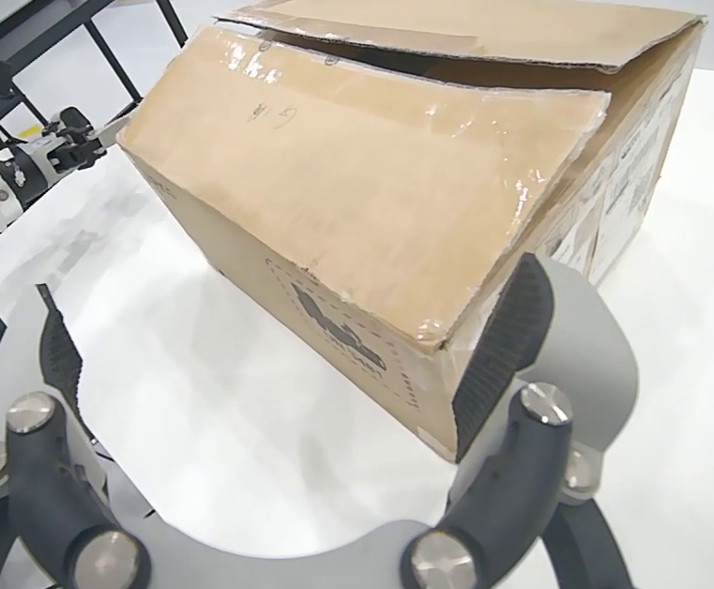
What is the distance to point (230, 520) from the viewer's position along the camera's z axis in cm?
32.1

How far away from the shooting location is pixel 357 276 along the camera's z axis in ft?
0.651

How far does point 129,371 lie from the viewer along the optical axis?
0.403 metres

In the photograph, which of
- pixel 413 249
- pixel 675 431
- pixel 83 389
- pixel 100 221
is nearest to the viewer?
pixel 413 249

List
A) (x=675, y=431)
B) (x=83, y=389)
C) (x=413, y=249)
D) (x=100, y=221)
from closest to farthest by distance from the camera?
(x=413, y=249) < (x=675, y=431) < (x=83, y=389) < (x=100, y=221)

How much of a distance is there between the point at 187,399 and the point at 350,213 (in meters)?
0.249

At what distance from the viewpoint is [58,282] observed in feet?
1.615

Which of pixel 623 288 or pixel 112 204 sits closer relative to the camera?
pixel 623 288

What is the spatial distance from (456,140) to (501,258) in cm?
6.0

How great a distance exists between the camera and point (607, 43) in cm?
20.1

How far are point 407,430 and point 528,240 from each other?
17.9cm

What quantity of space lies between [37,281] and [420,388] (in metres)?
0.500

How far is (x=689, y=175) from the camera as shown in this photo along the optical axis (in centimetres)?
37.7

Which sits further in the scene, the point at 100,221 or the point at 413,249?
the point at 100,221

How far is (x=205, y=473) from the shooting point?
0.340m

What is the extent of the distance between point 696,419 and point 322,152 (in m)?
0.266

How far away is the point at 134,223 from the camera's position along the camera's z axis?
0.518 m

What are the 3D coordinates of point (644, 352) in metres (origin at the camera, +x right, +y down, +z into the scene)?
(0.180, 0.039, 0.320)

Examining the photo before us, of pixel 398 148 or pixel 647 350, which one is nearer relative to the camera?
pixel 398 148

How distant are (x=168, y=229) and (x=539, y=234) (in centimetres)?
42.1

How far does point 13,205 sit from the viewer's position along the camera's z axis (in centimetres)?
42.6

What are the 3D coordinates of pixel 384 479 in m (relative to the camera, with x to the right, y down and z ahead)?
(0.013, 0.122, 0.314)

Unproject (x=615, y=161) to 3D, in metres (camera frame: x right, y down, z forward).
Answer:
(0.121, -0.061, 0.226)
